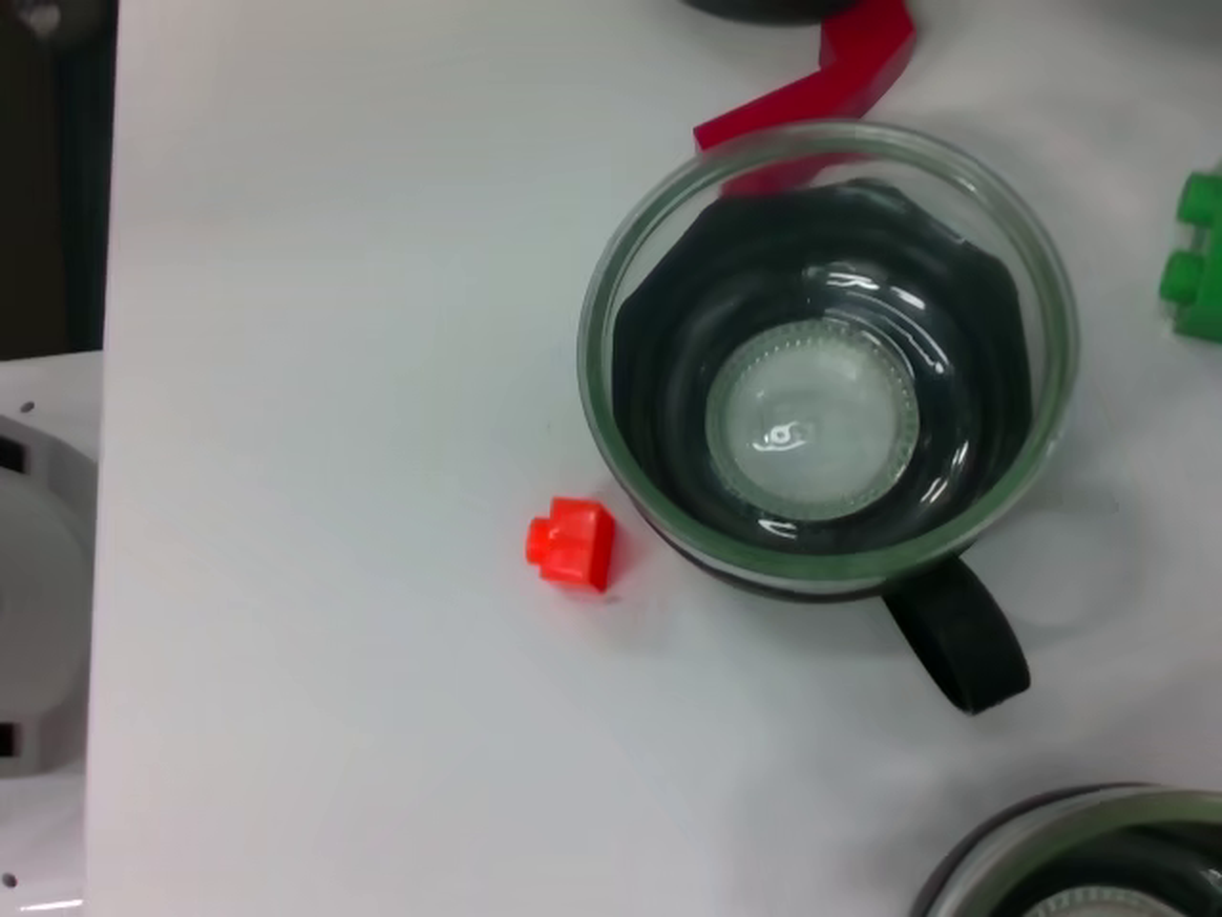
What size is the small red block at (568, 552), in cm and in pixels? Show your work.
Actual size: about 1.6 cm
Endpoints: (563, 584), (577, 499)
Apparent size = sqrt((577 - 563)^2 + (584 - 499)^2) = 86 px
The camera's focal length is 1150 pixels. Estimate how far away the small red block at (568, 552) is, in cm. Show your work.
Depth = focal length * actual size / apparent size = 1150 * 1.6 / 86 = 21.4 cm
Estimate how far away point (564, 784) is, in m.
0.219
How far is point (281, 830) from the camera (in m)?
0.225
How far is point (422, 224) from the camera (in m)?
0.251
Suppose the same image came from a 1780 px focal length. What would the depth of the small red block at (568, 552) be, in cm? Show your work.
Depth = focal length * actual size / apparent size = 1780 * 1.6 / 86 = 33.1 cm
